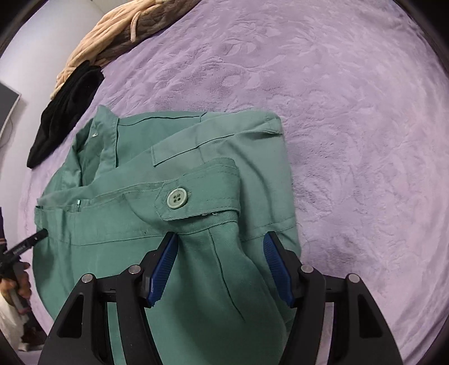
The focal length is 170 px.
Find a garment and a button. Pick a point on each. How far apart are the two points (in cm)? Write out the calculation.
Garment: at (196, 157), depth ~ 15.4 cm
Button: at (177, 198), depth ~ 11.6 cm
Gap across the image ~ 3.7 cm
Depth gap = 15.4 - 11.6 = 3.8 cm
Distance = sqrt(gap across the image**2 + depth gap**2) = sqrt(3.7**2 + 3.8**2) = 5.3 cm
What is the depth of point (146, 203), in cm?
14.8
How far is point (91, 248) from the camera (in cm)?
15.1
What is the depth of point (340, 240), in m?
0.120
